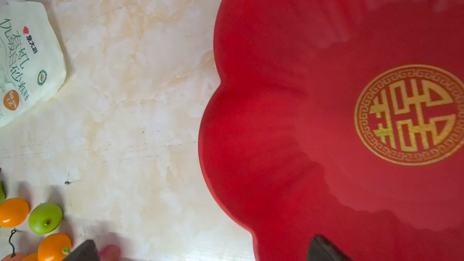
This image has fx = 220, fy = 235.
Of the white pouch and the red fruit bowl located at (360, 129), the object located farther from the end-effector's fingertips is the white pouch.
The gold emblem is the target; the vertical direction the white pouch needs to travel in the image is down.
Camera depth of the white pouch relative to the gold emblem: farther.
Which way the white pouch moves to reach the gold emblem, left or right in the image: right.
